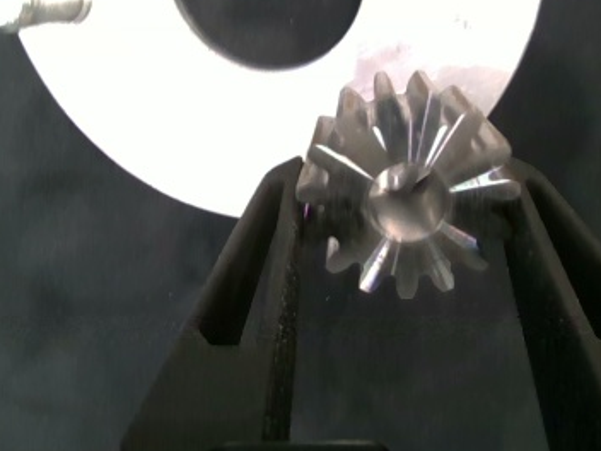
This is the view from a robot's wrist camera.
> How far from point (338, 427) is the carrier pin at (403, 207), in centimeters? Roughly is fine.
13cm.
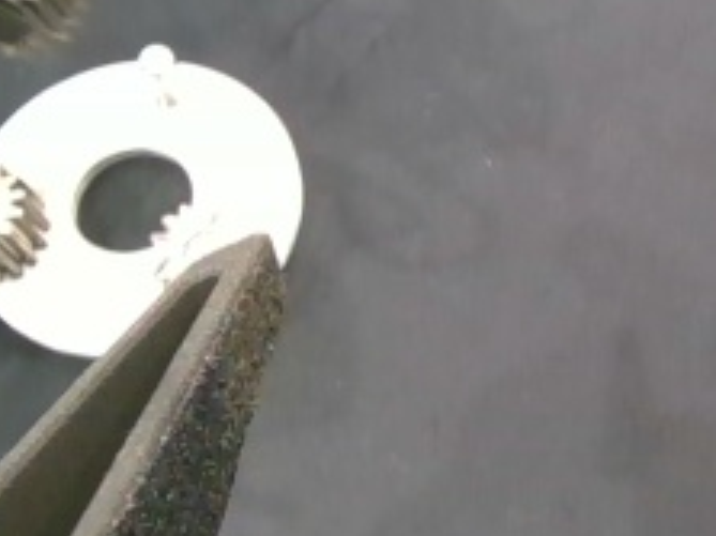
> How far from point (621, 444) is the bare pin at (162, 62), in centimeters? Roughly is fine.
25cm.
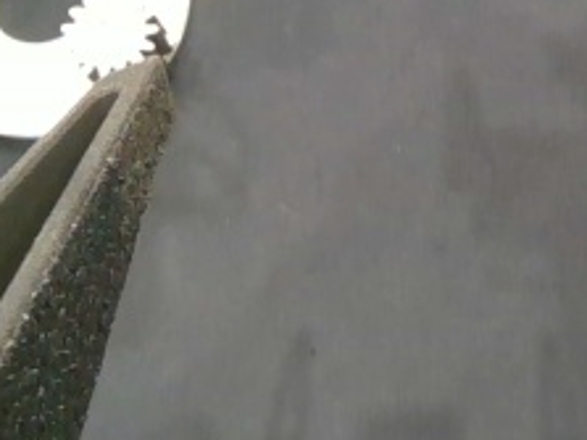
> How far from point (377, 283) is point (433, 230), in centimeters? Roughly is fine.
3cm.
